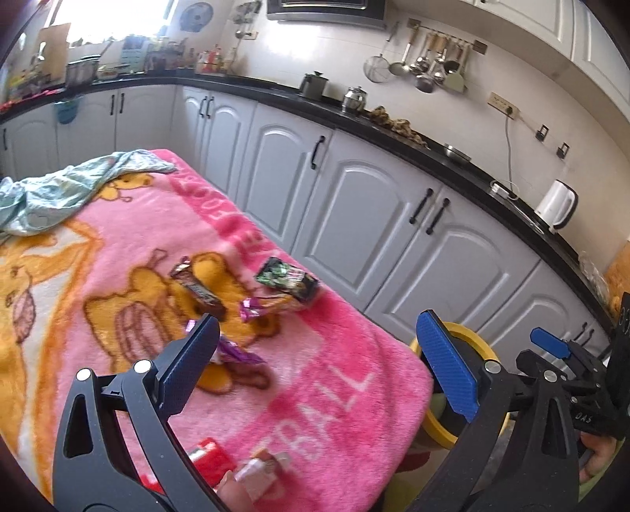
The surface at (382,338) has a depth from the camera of 295 mm.
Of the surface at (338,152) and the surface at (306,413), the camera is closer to the surface at (306,413).
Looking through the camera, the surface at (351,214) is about 833 mm away.
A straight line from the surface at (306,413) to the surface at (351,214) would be 710 mm long.
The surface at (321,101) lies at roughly 1162 mm from the camera.
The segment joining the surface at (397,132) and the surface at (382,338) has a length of 972 mm.
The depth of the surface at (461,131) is 930 mm.
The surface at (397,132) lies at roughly 962 mm from the camera.
